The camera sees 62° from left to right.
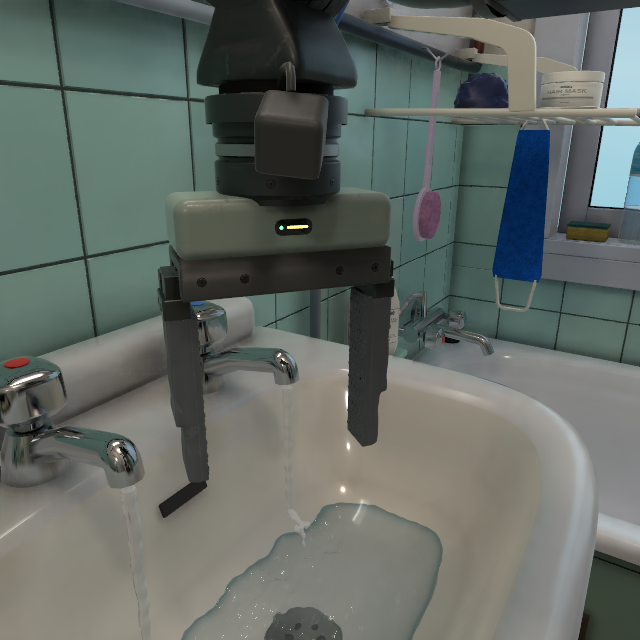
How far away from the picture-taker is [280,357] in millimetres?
467

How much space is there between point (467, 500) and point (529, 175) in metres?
0.754

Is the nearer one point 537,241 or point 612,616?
point 612,616

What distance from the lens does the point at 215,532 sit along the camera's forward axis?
466 millimetres

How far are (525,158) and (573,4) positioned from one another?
0.916 meters

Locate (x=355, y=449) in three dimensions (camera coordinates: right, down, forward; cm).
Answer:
(3.8, 14.0, 57.5)

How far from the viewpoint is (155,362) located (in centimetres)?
54.5

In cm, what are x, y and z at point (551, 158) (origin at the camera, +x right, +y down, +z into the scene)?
(55.1, -38.5, 126.5)

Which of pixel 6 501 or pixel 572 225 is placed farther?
pixel 572 225

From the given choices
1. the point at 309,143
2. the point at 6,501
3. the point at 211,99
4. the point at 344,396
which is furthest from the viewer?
the point at 344,396

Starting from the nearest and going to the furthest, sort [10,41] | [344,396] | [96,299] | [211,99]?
[211,99] → [10,41] → [96,299] → [344,396]

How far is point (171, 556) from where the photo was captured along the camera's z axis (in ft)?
1.405

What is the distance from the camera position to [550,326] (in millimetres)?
1385

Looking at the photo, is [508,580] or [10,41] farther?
[10,41]

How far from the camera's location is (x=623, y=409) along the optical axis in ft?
4.165

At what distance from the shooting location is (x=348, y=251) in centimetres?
27.5

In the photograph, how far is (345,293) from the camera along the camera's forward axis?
0.982 metres

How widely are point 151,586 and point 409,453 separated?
27.3 cm

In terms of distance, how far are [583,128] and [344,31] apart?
0.810m

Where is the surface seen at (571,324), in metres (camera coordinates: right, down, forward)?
(0.642, 0.011, 1.356)

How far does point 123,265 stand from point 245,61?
1.226ft

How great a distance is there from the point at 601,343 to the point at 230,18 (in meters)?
1.340

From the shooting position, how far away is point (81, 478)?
394 millimetres
